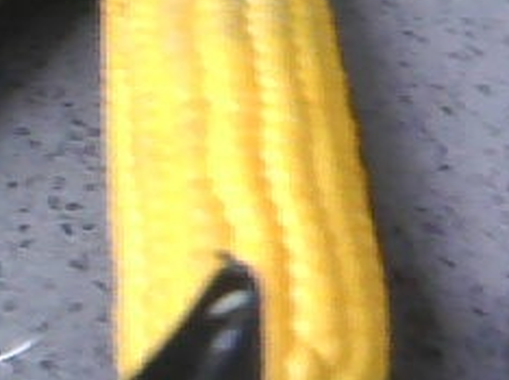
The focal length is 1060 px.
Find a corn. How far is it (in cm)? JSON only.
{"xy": [227, 92], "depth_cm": 19.2}
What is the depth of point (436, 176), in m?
0.233
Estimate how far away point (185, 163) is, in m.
0.185
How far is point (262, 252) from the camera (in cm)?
17.7
